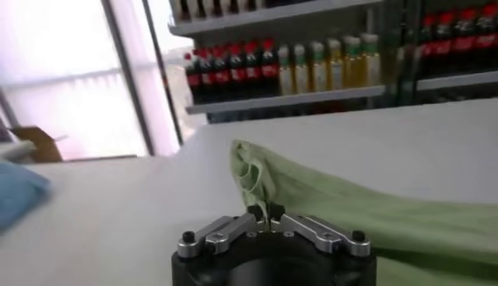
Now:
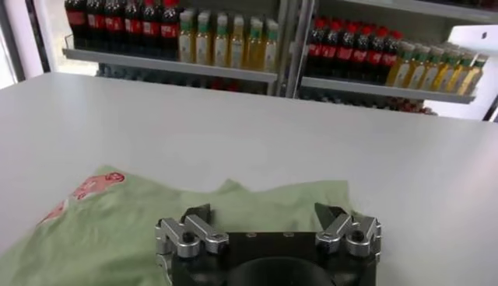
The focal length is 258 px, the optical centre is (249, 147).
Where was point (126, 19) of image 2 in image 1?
[232, 70]
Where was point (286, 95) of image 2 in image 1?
[399, 104]
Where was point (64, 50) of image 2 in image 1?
[186, 108]
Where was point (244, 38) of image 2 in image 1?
[342, 58]
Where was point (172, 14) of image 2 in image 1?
[271, 54]
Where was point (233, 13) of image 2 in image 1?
[325, 38]
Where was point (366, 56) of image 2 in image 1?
[495, 38]
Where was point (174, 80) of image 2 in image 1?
[277, 113]
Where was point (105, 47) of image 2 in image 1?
[217, 97]
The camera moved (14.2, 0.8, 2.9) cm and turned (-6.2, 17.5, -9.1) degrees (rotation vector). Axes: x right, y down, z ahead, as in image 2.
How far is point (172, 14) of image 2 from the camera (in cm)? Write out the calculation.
In image 1: (271, 54)
Lens distortion: small
Corrected for the turn = (271, 54) rotated by (6.2, -17.5, 9.1) degrees = (209, 18)
Disparity in x = 209 − 172 = 37 px
Pixels from centre = 209 − 249 = -40 px
Depth = (focal length × move right − pixels from centre × move ahead) / disparity = (258 × 14.2 − (-40) × 2.9) / 37 = (3663.6 − (-116)) / 37 = 3779.6 / 37 = 102.2 cm
